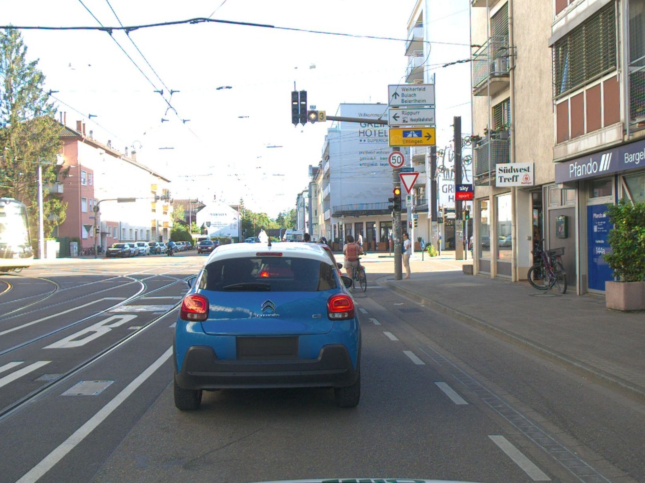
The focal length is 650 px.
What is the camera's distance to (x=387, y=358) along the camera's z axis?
8631mm

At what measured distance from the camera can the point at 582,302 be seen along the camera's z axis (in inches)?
510

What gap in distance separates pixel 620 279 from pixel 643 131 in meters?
2.60

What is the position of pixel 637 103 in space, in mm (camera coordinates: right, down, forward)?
(5541, -2326, 11313)

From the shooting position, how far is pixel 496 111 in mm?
20899

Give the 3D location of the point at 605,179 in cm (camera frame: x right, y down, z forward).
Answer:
(641, -134, 1458)

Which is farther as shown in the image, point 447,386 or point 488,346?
point 488,346

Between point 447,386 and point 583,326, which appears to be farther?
point 583,326

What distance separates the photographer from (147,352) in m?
8.99

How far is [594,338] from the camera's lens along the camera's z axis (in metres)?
8.79

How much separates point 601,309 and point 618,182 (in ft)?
9.80

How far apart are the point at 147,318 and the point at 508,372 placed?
7.76 metres

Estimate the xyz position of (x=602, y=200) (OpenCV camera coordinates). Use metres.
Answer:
(6.06, -0.85, 13.91)

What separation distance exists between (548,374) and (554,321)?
11.8 ft

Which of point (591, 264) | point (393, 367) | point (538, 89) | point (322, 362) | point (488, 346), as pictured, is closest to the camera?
point (322, 362)

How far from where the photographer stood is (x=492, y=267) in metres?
21.2

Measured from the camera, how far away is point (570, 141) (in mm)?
13822

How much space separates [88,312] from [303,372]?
9.73 metres

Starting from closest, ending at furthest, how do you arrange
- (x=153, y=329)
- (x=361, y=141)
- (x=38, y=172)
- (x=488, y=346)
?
(x=488, y=346) < (x=153, y=329) < (x=38, y=172) < (x=361, y=141)

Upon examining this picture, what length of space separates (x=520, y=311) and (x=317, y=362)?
7.58 meters

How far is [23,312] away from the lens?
46.7 ft

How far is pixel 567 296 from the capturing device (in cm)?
1434

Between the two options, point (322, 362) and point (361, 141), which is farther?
point (361, 141)
